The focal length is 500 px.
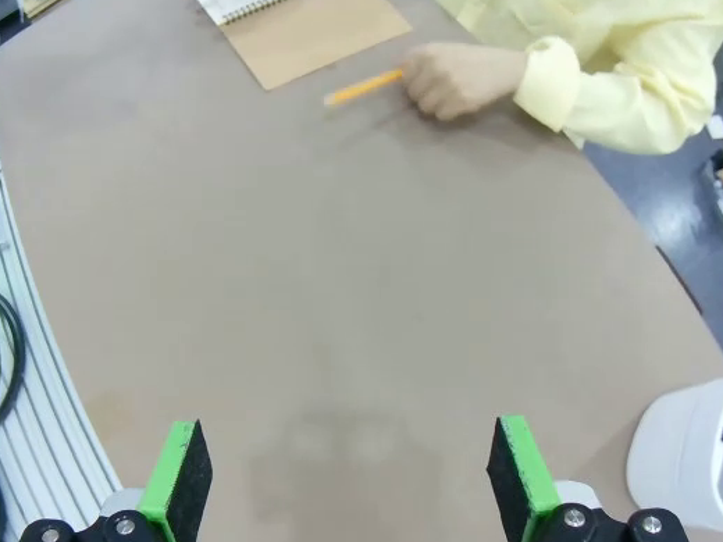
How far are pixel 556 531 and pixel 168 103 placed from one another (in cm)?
57.5

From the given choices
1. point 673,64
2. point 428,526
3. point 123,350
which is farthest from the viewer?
point 673,64

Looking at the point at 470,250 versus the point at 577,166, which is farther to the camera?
the point at 577,166

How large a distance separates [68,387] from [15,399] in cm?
9.2

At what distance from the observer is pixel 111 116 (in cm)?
52.8

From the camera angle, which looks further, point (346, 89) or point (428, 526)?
point (346, 89)

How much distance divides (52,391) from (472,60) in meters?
0.63

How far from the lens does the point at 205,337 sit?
447 millimetres

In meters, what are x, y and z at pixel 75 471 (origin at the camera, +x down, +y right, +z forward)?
(0.243, -0.350, 0.515)

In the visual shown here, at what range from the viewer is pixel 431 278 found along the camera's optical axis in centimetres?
47.7

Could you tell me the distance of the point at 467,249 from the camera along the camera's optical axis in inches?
19.26

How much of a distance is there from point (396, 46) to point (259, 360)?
1.324 feet

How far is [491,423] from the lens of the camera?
1.421ft

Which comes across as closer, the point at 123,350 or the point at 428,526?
the point at 428,526

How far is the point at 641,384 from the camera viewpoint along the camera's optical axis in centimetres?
45.1

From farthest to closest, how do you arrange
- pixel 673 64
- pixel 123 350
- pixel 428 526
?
pixel 673 64 → pixel 123 350 → pixel 428 526

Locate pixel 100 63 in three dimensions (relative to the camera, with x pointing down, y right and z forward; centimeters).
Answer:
(-27.3, -33.6, 55.7)

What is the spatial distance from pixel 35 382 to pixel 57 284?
195 mm

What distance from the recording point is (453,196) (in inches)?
20.01

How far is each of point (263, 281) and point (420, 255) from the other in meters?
0.15

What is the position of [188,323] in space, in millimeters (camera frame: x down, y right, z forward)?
(48, -161, 451)

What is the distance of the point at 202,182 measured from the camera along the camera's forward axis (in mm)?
501

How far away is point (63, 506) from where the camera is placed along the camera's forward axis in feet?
1.64
